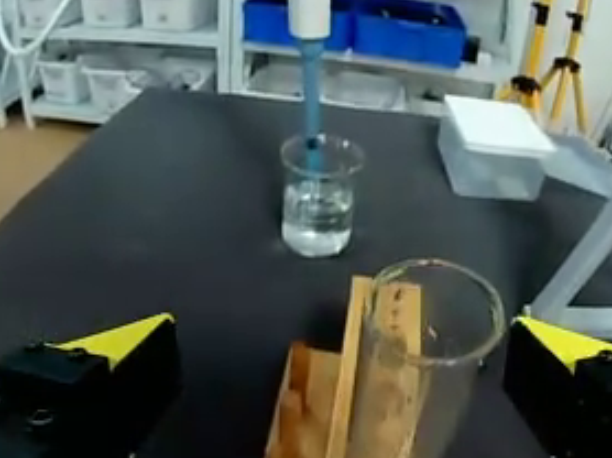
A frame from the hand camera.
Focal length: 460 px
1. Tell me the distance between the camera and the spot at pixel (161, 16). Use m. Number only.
1.728
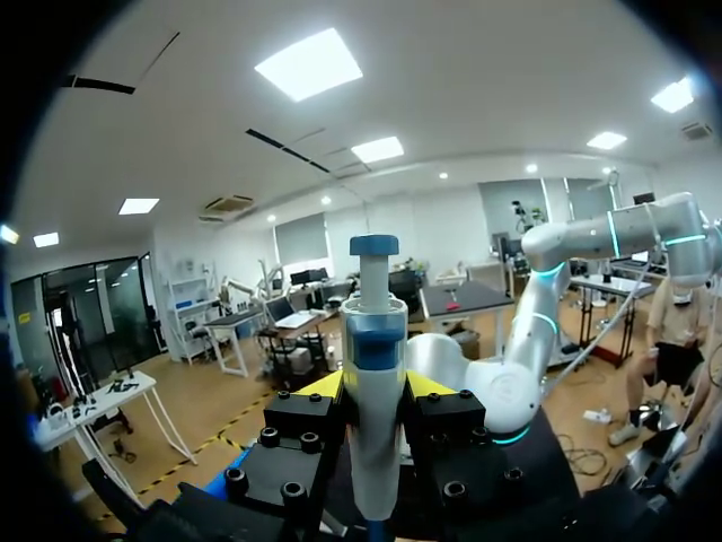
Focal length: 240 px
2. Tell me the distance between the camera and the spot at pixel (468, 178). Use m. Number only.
4.309
